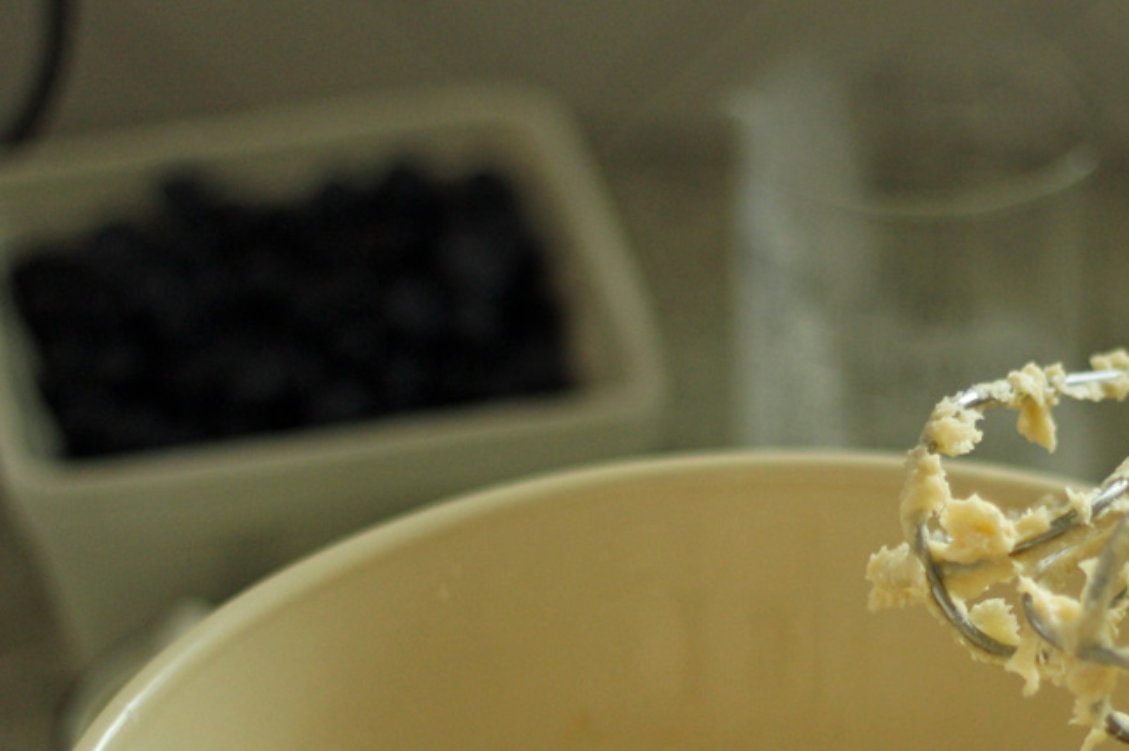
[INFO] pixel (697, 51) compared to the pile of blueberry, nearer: the pile of blueberry
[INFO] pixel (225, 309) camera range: 66.1 cm
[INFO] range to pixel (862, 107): 69.3 cm
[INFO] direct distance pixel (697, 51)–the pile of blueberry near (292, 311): 18.2 cm
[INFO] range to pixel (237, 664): 42.6 cm
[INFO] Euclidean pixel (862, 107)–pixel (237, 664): 31.7 cm
